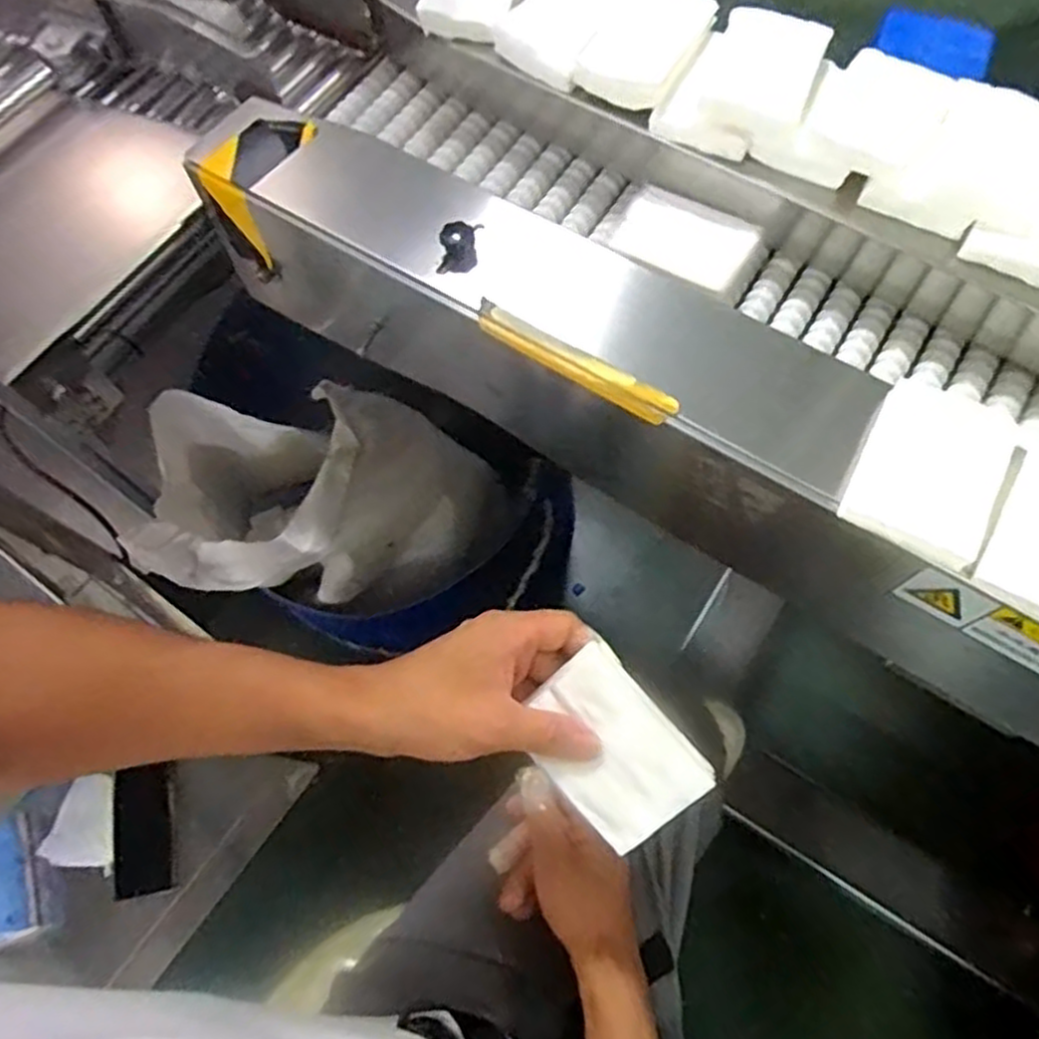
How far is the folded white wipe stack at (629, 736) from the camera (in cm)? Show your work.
Endpoints: (550, 677), (673, 820)
True size ≈ 11.0 cm
Apparent size = sqrt((673 - 550)^2 + (820 - 677)^2) = 189 px
Focal length ≈ 740 px
Depth = focal length * true size / apparent size = 740 * 11.0 / 189 = 43.1 cm
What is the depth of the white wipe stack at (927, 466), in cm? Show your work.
Endpoints: (966, 399), (902, 548)
True size ≈ 9.5 cm
Apparent size = sqrt((966 - 902)^2 + (548 - 399)^2) = 162 px
Depth = focal length * true size / apparent size = 740 * 9.5 / 162 = 43.4 cm
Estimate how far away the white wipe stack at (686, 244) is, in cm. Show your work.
Endpoints: (623, 204), (760, 267)
True size ≈ 11.7 cm
Apparent size = sqrt((760 - 623)^2 + (267 - 204)^2) = 151 px
Depth = focal length * true size / apparent size = 740 * 11.7 / 151 = 57.3 cm
